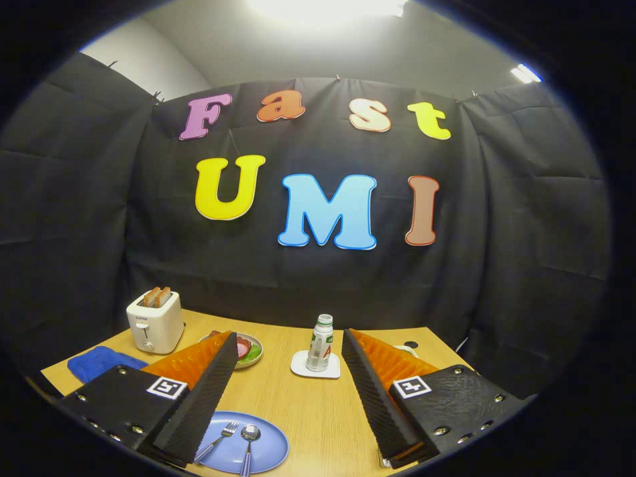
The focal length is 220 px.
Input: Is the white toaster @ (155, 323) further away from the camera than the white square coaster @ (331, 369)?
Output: No.
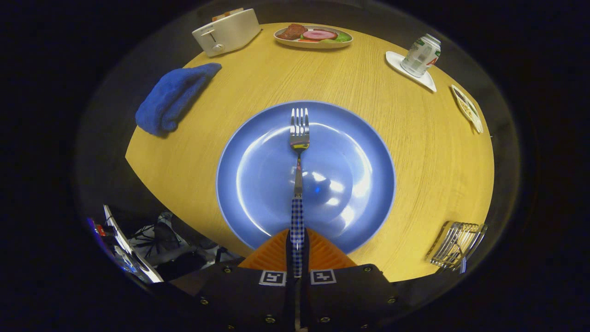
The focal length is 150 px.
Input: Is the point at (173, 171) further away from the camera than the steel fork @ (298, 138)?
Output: Yes.
